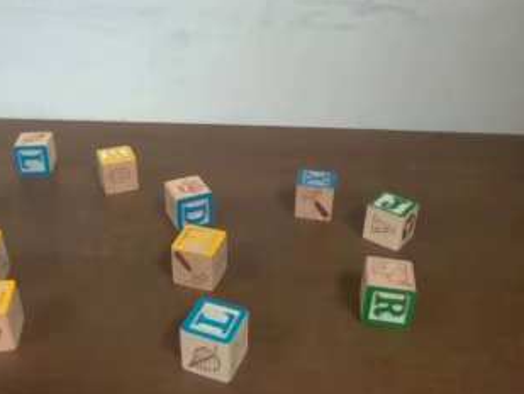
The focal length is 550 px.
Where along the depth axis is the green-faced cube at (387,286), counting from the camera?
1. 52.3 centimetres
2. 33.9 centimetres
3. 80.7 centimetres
2
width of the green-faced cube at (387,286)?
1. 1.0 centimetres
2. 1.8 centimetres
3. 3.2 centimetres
3
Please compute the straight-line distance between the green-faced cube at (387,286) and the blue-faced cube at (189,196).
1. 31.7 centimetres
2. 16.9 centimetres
2
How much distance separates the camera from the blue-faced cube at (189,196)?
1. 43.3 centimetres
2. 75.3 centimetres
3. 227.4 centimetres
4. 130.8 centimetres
1
